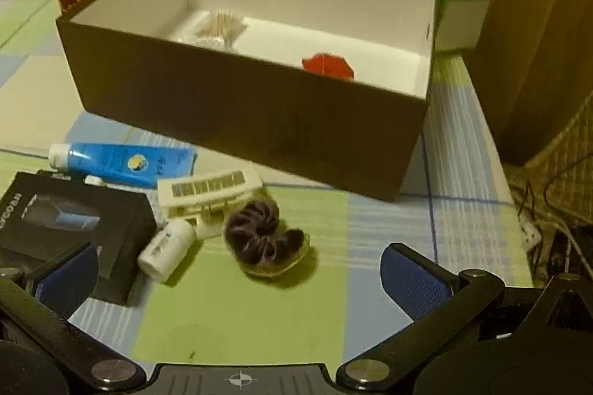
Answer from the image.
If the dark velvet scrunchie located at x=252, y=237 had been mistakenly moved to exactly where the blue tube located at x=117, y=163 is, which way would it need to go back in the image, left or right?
Right
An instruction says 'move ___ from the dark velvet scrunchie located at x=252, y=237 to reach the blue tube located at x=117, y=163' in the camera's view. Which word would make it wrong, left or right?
Right
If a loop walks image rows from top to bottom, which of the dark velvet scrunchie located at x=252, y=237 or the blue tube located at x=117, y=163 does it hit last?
The dark velvet scrunchie
